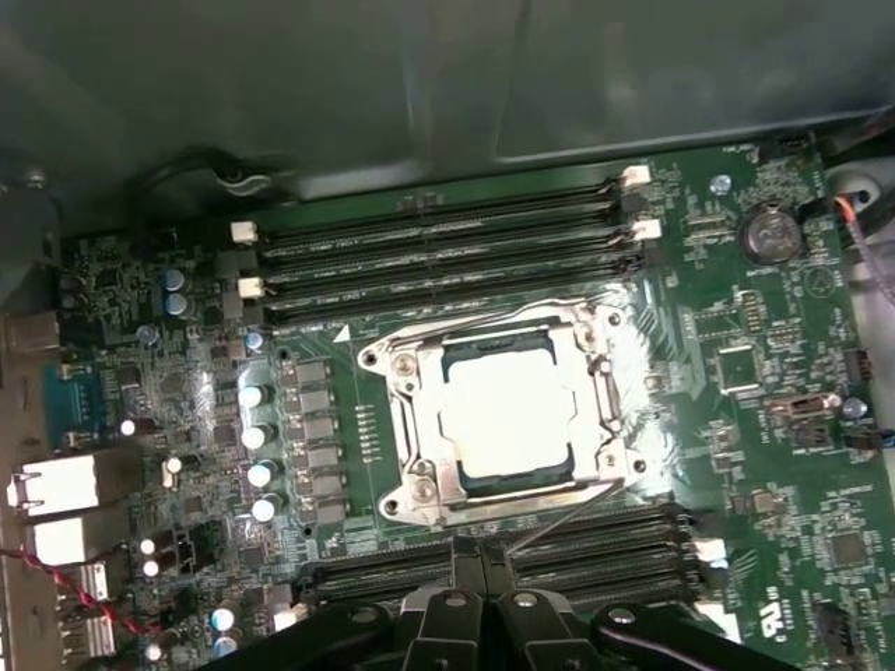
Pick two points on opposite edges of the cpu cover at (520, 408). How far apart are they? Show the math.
True size ≈ 8.4 cm
Endpoints: (393, 429), (616, 394)
Size in the image = √((616 - 393)² + (429 - 394)²) = 226 px
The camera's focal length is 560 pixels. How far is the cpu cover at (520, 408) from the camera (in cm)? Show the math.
Distance = focal length · true size / size in the image = 560 · 8.4 / 226 = 20.8 cm
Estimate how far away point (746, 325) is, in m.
0.214
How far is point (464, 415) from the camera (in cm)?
20.1
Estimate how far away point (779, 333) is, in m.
0.215
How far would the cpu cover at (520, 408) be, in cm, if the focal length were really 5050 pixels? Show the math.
Distance = focal length · true size / size in the image = 5050 · 8.4 / 226 = 187.7 cm
